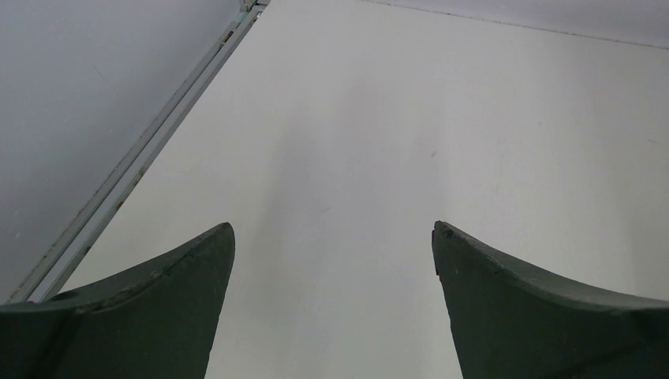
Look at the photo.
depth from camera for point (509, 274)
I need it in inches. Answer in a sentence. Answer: The z-distance from the camera to point (509, 274) is 3.5 inches.
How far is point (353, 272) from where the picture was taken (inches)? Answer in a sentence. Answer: Looking through the camera, point (353, 272) is about 9.8 inches away.
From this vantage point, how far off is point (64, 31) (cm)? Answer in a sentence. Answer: The camera is separated from point (64, 31) by 27.3 centimetres.
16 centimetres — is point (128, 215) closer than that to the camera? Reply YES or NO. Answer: NO
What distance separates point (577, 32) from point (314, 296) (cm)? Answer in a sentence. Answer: The straight-line distance between point (577, 32) and point (314, 296) is 48.3 centimetres.
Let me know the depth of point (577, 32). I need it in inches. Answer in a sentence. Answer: Point (577, 32) lies at roughly 17.4 inches from the camera.
